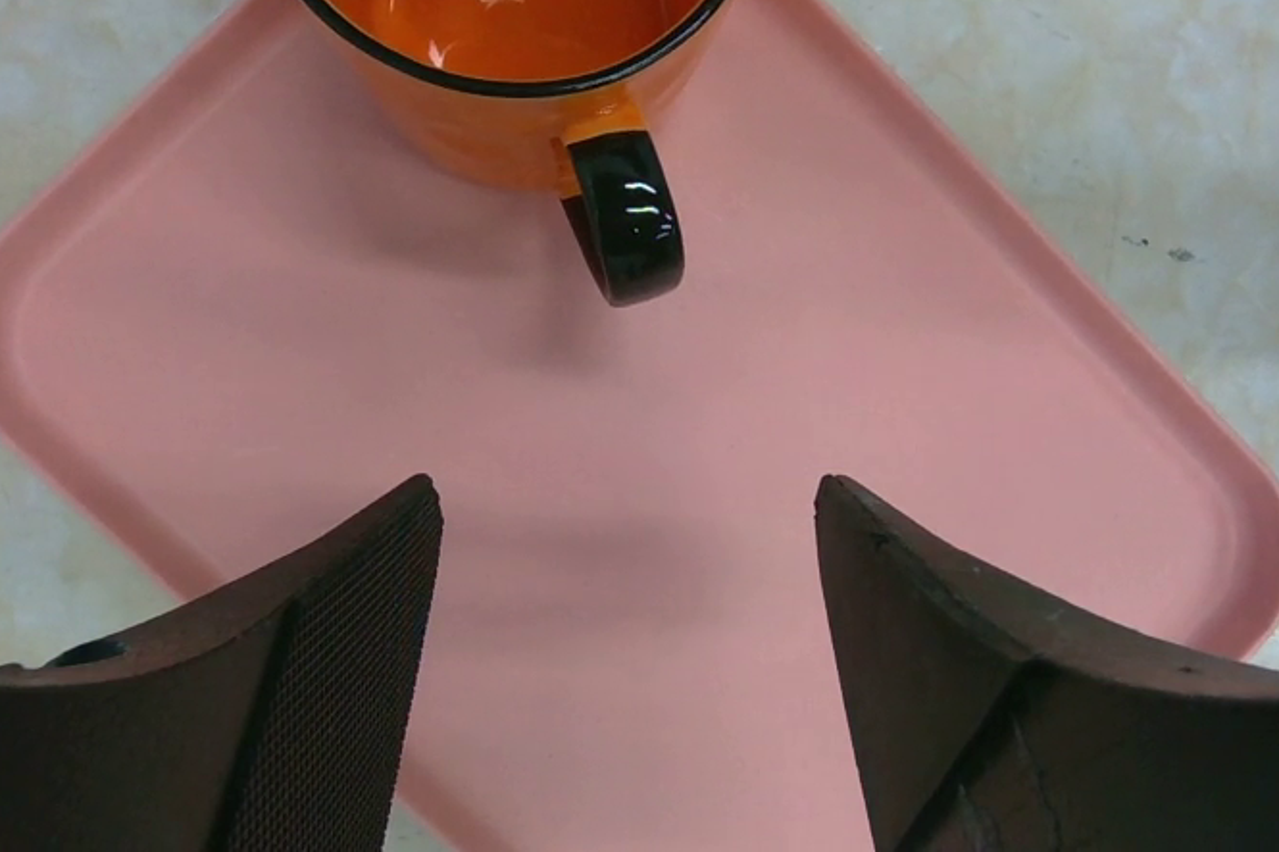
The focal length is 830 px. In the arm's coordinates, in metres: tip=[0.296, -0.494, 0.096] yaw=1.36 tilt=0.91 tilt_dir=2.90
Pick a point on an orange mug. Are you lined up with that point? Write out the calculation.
Orange mug: at (526, 33)
Going straight down, the gripper lands at: (614, 475)
Error right in the picture ≈ -0.024 m
Error up in the picture ≈ 0.114 m
Picture right, in the arm's axes = (cos(yaw), sin(yaw)) = (cos(1.36), sin(1.36)) = (0.209, 0.978)
Picture up, in the arm's axes = (-sin(yaw), cos(yaw)) = (-0.978, 0.209)
Move = error right × picture right + error up × picture up = -0.024 × (0.209, 0.978) + 0.114 × (-0.978, 0.209) = (-0.117, 0.000) m
Goal = tip + move = (0.296, -0.494) + (-0.117, 0.000) = (0.179, -0.494) m
Distance to move = √((-0.117)² + 0.000²) = 0.117 m
Lined up (within 0.02 m)? 0.117 ≥ 0.02, so no
